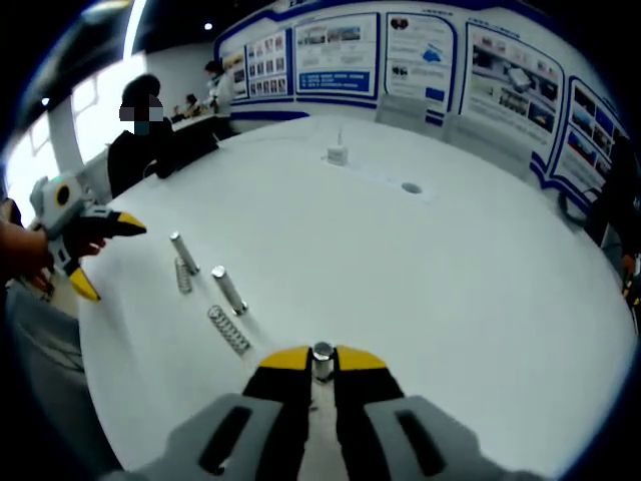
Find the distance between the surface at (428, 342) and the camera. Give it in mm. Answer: It's about 161mm away.
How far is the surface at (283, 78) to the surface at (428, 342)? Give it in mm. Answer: Somewhere around 3204mm.
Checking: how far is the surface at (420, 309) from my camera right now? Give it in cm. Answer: 18.7cm, roughly.
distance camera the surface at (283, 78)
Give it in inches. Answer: It's roughly 85.5in from the lens.
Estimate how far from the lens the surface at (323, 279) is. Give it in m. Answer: I'd say 0.215m.
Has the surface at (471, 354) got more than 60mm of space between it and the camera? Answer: yes
